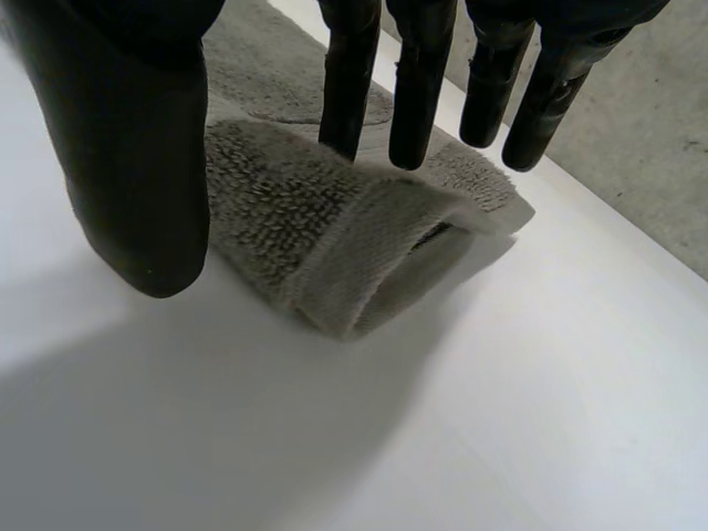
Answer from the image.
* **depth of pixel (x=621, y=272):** 42.7 centimetres
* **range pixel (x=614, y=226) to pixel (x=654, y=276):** 7.7 centimetres
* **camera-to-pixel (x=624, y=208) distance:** 56.2 centimetres
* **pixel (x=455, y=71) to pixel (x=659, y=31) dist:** 24.2 centimetres
